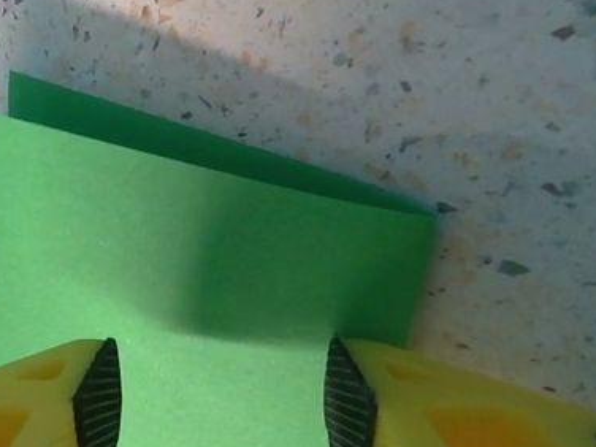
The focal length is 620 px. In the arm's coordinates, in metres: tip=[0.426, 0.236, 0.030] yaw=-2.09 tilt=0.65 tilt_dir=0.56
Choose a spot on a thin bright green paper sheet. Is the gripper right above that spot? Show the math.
Thin bright green paper sheet: at (46, 236)
Where the gripper would land: (260, 339)
Error right in the image: about -0.048 m
Error up in the image: about 0.009 m
Image right, in the arm's axes = (cos(yaw), sin(yaw)) = (cos(-2.09), sin(-2.09)) = (-0.496, -0.868)
Image up, in the arm's axes = (-sin(yaw), cos(yaw)) = (0.868, -0.496)
Move = error right * image right + error up * image up = -0.048 * (-0.496, -0.868) + 0.009 * (0.868, -0.496) = (0.032, 0.037) m
New position = tip + move = (0.426, 0.236) + (0.032, 0.037) = (0.458, 0.273) m
Distance to move = sqrt(0.032^2 + 0.037^2) = 0.049 m
Lined up (within 0.02 m)? 0.049 >= 0.02, so no
